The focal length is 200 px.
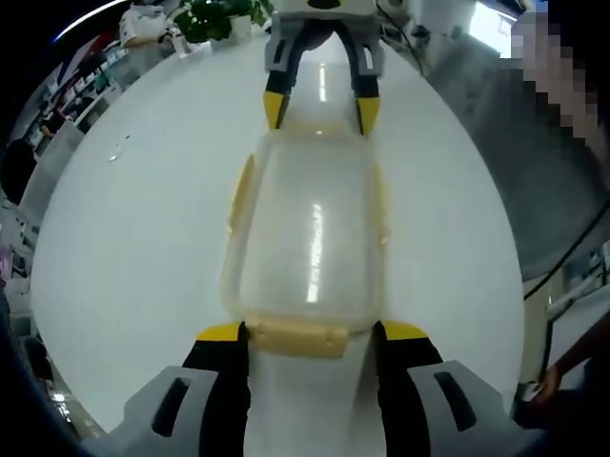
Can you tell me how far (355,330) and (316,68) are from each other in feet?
1.308

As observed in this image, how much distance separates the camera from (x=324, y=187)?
165 mm

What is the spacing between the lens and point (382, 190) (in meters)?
0.164

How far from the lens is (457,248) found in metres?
0.140

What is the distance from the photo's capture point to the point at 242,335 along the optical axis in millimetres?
89

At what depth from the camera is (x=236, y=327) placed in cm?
9.6

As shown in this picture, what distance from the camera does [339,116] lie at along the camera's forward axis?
0.210 m

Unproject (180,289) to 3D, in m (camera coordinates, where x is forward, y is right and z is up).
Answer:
(0.129, -0.102, -0.048)

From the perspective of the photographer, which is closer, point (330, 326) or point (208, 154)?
point (330, 326)

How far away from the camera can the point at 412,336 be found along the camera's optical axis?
0.078m

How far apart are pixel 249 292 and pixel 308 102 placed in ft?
0.760

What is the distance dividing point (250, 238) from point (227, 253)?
21 millimetres

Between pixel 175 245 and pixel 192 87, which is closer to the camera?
pixel 175 245

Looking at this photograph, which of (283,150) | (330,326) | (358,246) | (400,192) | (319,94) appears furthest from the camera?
(319,94)

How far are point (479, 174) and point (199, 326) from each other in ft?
1.062

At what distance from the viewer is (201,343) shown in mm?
72

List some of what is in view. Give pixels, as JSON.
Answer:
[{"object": "round white table", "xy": [133, 248]}, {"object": "clear plastic container", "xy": [310, 238]}, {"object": "potted plant", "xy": [215, 14]}]

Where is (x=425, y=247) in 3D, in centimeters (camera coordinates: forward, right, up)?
(14.2, 9.1, -1.5)
